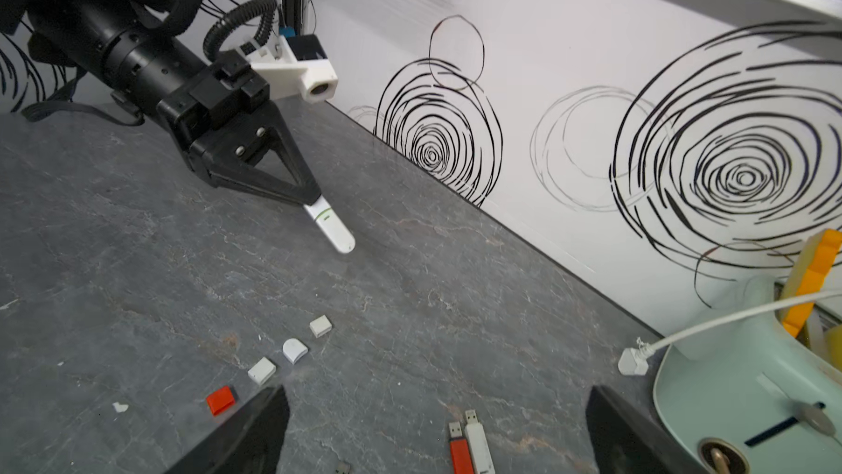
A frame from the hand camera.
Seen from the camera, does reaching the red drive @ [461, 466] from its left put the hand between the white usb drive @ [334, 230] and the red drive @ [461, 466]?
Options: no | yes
yes

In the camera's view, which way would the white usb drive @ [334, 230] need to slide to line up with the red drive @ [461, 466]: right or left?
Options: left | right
right

